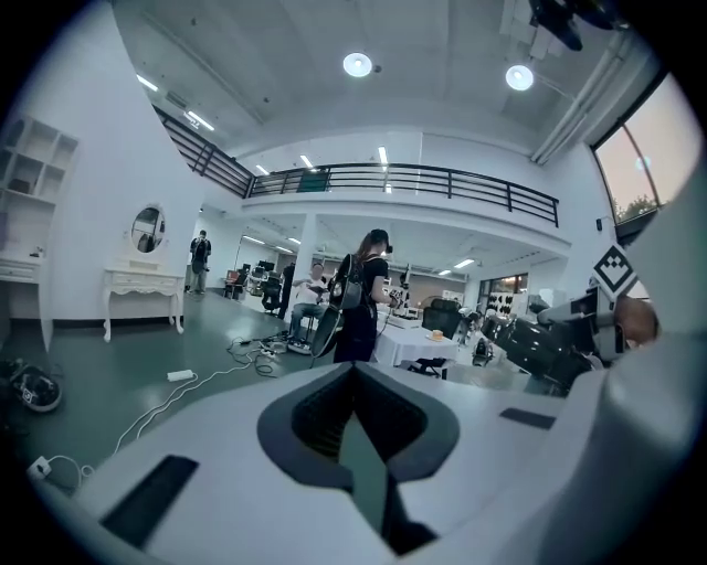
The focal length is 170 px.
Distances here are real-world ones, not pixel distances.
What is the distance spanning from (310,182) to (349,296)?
3.53m

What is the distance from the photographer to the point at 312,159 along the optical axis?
5352 millimetres

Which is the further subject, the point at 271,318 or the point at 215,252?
the point at 215,252

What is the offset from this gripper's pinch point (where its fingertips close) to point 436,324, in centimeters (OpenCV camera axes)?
(112.1, 51.4, 190.6)

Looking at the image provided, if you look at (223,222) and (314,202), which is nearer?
(314,202)

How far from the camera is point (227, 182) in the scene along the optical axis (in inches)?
130.95

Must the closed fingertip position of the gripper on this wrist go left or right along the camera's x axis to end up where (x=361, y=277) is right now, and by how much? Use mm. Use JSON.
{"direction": "right", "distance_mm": 73}

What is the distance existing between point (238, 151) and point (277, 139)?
1.99 m

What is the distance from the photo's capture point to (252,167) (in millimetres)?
6140

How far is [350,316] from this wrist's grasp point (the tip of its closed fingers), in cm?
114.6

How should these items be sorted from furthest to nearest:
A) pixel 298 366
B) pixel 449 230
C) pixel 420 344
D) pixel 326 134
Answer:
pixel 326 134 → pixel 449 230 → pixel 298 366 → pixel 420 344

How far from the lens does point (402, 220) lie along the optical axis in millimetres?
2741

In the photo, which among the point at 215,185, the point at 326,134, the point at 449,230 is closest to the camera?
the point at 449,230

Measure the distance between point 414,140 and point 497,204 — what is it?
2.69 metres

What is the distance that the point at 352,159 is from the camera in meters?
5.04

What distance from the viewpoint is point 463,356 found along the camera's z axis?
3408mm

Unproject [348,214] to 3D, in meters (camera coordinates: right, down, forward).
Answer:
(-0.048, -1.279, 3.018)

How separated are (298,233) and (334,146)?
10.583 ft

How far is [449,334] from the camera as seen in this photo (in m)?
1.87

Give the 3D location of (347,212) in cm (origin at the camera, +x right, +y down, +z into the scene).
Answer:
(-7.0, -132.7, 302.3)

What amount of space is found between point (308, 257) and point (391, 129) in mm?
3630

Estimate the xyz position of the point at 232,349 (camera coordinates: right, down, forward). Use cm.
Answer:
(-144.1, 82.1, 169.5)

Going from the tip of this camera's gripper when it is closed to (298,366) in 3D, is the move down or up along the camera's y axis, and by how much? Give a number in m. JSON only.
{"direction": "down", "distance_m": 0.931}

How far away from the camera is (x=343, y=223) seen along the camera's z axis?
4.41m

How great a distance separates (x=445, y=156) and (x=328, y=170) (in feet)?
8.66

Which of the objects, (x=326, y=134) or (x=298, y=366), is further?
(x=326, y=134)

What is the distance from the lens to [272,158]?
5571 millimetres
